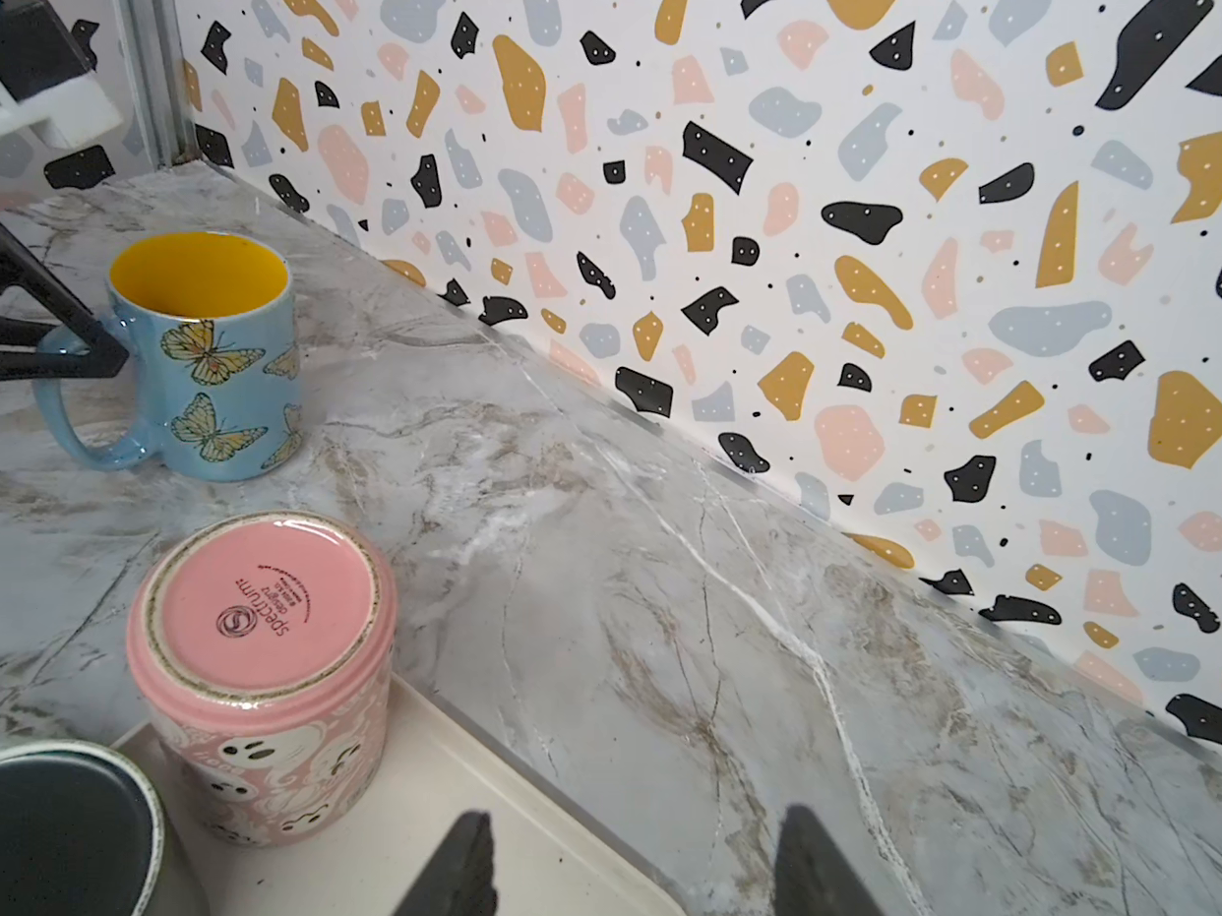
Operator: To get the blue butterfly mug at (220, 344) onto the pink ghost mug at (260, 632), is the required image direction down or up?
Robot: Down.
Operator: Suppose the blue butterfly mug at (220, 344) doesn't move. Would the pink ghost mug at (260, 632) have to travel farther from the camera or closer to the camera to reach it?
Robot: Farther.
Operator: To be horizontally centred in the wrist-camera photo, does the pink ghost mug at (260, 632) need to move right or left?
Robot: Right.
